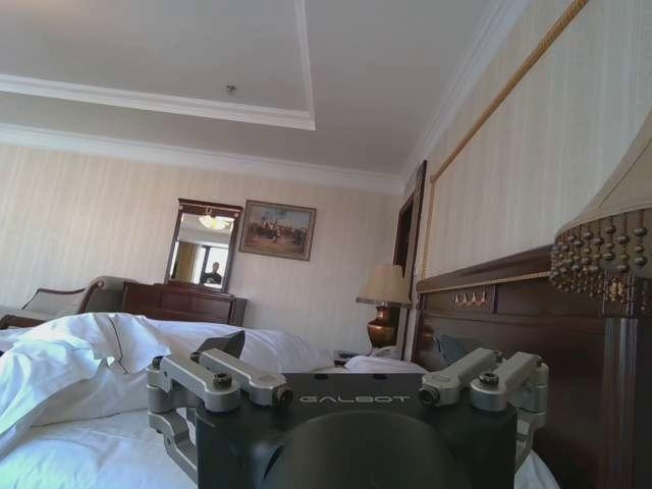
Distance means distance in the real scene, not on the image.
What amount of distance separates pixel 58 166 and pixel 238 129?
2.420m

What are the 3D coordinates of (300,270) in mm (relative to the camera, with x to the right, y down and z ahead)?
(-234, 264, 4427)

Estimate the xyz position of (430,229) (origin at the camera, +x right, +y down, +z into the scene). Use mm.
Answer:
(776, -120, 2839)

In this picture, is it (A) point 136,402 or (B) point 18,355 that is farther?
(A) point 136,402

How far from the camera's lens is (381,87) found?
9.184 ft

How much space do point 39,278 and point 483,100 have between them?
189.95 inches

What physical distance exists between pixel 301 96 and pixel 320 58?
760mm

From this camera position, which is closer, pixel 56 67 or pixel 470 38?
pixel 470 38

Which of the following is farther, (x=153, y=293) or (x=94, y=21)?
(x=153, y=293)

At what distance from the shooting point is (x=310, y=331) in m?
4.316

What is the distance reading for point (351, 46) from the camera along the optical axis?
240.8 centimetres

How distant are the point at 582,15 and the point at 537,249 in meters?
0.710

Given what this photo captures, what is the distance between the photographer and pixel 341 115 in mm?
3313

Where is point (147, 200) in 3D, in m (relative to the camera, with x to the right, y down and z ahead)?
(-2.002, -0.534, 4.582)

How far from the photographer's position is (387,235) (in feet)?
14.628

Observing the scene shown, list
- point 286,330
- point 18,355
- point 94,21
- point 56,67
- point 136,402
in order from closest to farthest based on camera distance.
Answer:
point 18,355 → point 136,402 → point 94,21 → point 56,67 → point 286,330

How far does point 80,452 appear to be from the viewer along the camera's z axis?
32.23 inches

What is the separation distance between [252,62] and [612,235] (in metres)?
3.063

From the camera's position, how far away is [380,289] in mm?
2980

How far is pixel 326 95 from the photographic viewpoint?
3.010 meters

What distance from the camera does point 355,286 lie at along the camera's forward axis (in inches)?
172.28

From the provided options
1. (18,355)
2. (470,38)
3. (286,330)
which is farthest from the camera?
(286,330)

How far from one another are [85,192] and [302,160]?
2.556m
